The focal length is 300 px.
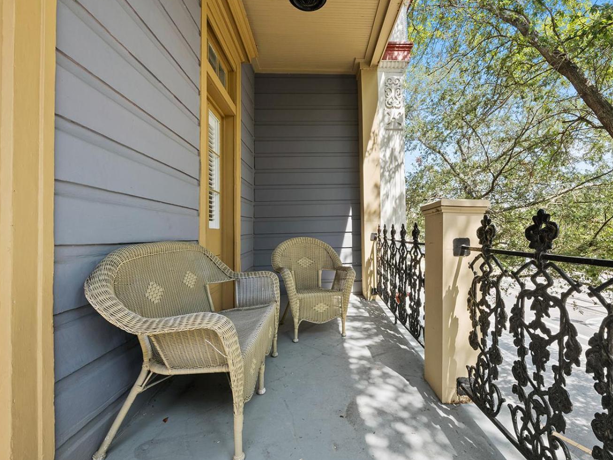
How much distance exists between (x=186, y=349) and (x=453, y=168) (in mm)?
7239

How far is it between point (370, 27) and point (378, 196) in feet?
6.07

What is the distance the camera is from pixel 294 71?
13.3 feet

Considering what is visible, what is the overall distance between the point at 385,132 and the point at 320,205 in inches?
51.2

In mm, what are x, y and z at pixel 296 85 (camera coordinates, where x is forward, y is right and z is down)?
(4088, -110, -1940)

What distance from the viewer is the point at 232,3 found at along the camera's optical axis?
2.82 m

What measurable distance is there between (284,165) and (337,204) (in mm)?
878

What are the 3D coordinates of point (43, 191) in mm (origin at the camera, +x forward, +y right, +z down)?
(976, -792, -114)

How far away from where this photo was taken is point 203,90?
7.67 feet

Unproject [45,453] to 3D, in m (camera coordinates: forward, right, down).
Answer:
(0.96, -0.79, 0.68)

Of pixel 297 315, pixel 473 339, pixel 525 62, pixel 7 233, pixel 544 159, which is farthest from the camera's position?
pixel 544 159

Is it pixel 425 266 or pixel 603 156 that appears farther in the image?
pixel 603 156

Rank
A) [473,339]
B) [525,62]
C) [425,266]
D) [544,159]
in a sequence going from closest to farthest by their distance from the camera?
[473,339]
[425,266]
[525,62]
[544,159]

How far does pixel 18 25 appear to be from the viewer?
0.92m

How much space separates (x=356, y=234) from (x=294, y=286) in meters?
1.81

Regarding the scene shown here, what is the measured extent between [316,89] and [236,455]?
4056 millimetres

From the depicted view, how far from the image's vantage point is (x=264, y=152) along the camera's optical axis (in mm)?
4039

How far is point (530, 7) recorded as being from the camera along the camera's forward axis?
3.67 metres

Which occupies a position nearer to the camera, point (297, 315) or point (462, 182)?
point (297, 315)

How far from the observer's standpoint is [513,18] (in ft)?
12.3

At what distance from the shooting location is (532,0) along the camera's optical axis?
11.6 feet

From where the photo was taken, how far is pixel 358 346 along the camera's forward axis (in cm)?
222

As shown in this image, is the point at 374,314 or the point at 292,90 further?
the point at 292,90
